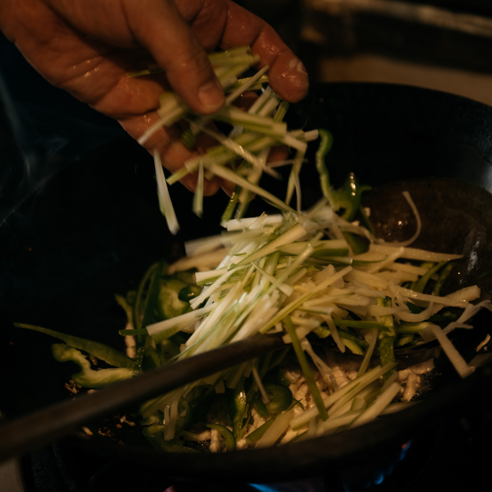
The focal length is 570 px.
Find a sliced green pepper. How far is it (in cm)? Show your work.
Pixel: (86, 346)
Edges: (14, 322), (134, 364)
Size in pixels = √((134 − 14)² + (364 − 322)²) = 127 px
True size ≈ 7.0 cm
Depth = focal length × true size / size in pixels = 570 × 7.0 / 127 = 31.4 cm
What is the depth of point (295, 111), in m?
0.362
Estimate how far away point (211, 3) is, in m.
0.306
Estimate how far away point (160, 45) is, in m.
0.261
